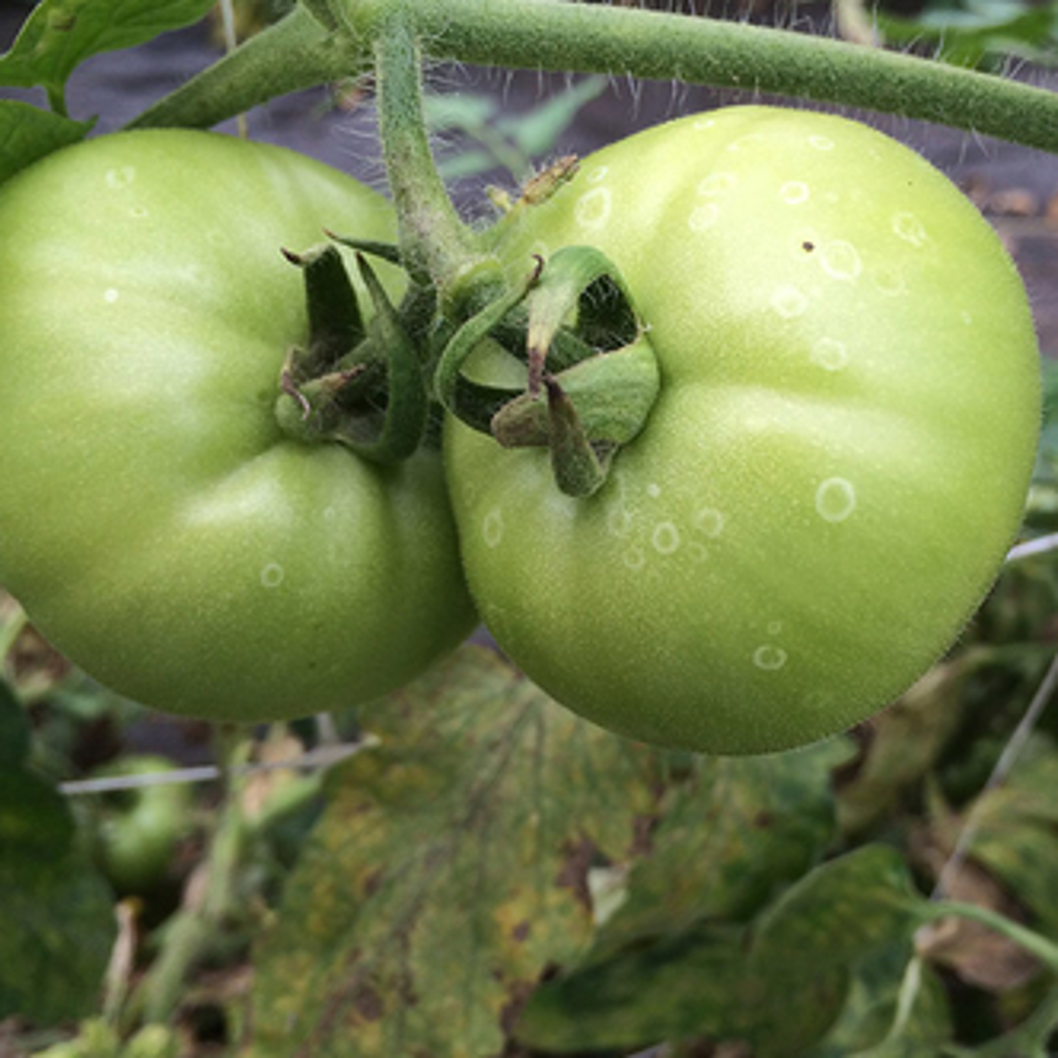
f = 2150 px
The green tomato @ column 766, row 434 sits 9.6 in from the camera.
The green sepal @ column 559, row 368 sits 9.8 in from the camera.
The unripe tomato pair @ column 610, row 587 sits 9.9 in from the camera.
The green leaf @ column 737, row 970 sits 16.0 in from the camera.
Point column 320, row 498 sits 11.0 in from the camera.
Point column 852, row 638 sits 9.9 in from the camera.
